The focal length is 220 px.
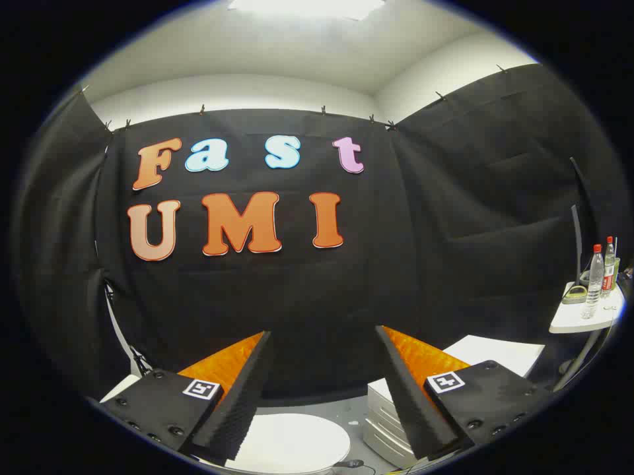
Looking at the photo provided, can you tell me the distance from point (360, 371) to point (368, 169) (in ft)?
4.633

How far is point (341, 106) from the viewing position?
6.552 feet

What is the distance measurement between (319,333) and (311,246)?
20.30 inches

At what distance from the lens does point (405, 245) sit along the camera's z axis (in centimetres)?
118.7

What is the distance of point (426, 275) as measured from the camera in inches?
43.99

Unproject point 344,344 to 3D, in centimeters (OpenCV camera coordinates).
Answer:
(14.5, 65.4, 102.3)

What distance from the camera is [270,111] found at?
3.904 feet

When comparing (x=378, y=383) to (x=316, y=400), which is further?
(x=316, y=400)

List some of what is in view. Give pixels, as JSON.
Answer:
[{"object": "small white table", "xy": [580, 324]}, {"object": "white oval toilet lid", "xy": [296, 441]}]

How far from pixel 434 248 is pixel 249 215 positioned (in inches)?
39.83

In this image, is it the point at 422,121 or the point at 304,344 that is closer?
the point at 304,344

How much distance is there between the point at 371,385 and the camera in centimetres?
50.4

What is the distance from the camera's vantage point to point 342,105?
200.5 centimetres

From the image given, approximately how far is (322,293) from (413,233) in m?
0.692

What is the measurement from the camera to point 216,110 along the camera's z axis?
3.583 ft

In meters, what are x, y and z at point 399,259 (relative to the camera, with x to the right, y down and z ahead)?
(0.465, 0.141, 1.157)

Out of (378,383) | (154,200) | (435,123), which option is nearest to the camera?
(378,383)

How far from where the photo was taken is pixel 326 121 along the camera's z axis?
128.1 centimetres
